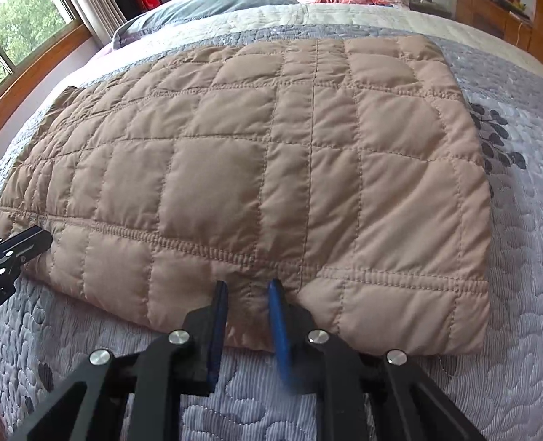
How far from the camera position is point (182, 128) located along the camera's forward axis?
0.473 ft

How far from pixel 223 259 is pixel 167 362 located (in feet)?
0.21

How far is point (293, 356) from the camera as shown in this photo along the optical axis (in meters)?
0.07

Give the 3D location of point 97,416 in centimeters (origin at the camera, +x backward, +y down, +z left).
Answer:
(-3.9, 4.9, 4.2)

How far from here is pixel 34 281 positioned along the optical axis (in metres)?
0.17

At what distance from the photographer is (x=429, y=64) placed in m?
0.15

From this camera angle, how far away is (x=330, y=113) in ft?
0.44

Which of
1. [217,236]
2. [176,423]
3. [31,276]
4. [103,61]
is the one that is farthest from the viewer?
[103,61]

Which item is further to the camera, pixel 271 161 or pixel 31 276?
pixel 31 276

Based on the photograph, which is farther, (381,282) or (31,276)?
(31,276)

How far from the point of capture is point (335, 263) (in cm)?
11.2

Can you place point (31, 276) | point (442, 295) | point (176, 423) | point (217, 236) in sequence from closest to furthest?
point (176, 423), point (442, 295), point (217, 236), point (31, 276)

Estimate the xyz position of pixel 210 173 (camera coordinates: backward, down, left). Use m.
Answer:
(-0.126, -0.024, 0.030)

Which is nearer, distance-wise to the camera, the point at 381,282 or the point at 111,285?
the point at 381,282

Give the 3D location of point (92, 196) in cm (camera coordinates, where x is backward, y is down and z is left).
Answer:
(-14.5, -1.8, 12.1)

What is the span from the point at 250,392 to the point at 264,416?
1.6 cm

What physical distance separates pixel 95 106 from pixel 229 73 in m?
0.16

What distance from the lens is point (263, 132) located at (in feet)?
0.43

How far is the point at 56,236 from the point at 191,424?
17.4 cm

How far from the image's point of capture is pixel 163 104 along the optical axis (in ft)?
0.54

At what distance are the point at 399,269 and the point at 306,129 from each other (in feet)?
0.27

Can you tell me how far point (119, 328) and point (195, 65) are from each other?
22.2 cm

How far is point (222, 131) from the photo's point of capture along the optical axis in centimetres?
13.7
